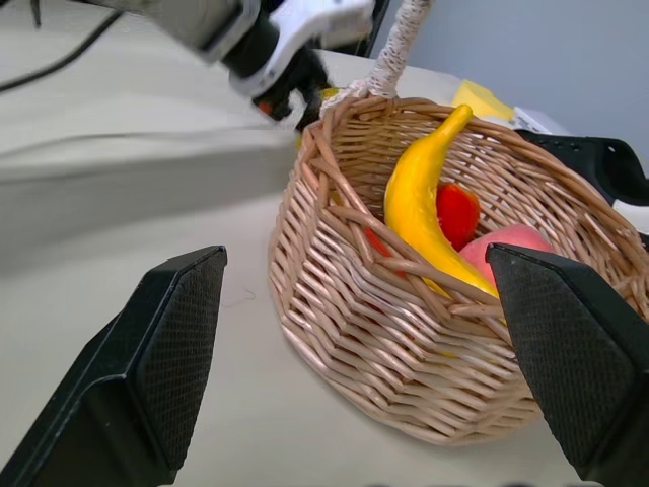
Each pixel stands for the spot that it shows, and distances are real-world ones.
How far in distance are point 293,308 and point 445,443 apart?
0.099 metres

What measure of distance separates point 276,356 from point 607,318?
0.170 m

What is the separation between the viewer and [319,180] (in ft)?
0.587

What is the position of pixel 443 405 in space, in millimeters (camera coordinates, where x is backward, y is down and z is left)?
(-180, 74, -56)

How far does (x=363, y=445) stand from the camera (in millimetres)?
187

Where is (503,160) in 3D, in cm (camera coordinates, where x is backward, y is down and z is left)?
(-27.8, -5.7, -12.9)

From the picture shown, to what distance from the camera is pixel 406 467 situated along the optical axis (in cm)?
18.4

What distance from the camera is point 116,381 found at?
5.6 cm

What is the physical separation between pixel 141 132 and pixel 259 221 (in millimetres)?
133

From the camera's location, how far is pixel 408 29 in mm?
231

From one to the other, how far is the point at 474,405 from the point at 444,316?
2.24 inches

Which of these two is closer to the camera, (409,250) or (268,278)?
(409,250)

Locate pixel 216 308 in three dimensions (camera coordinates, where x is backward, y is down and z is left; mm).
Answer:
(-93, 15, 24)

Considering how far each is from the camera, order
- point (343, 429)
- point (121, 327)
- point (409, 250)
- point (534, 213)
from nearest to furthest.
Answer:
point (121, 327) → point (409, 250) → point (343, 429) → point (534, 213)

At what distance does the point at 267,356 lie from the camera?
209 mm

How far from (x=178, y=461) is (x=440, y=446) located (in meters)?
0.164

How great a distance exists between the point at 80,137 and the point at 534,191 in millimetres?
329

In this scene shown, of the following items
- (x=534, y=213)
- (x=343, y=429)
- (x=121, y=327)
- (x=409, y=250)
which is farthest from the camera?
(x=534, y=213)

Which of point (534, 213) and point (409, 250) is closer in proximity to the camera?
point (409, 250)

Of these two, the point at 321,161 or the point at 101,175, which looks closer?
the point at 321,161

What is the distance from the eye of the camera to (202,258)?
87 mm

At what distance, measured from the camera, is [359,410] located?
20.0 cm

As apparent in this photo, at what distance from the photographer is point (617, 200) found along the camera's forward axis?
0.312 m
